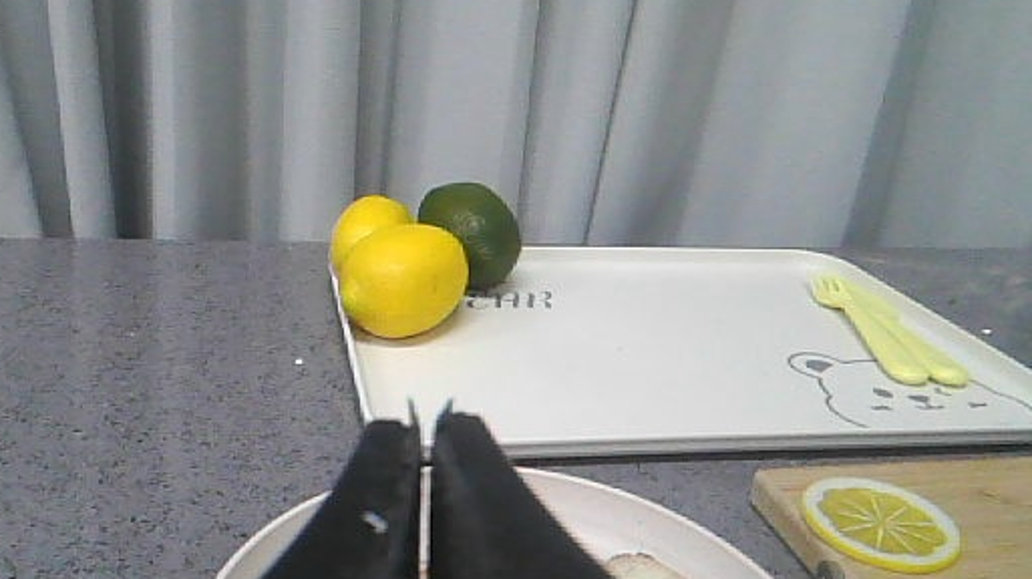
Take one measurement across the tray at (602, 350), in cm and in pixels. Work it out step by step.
True size: about 38.6 cm
Edge pixels: (349, 352), (1000, 352)
Apparent size = 1000 - 349 = 651 px
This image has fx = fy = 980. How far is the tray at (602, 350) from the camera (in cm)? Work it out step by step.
Distance = focal length * true size / apparent size = 980 * 38.6 / 651 = 58.1 cm
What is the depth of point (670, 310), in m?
0.643
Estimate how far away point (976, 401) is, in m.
0.545
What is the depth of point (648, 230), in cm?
81.9
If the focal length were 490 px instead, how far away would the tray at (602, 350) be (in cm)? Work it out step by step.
Distance = focal length * true size / apparent size = 490 * 38.6 / 651 = 29.1 cm
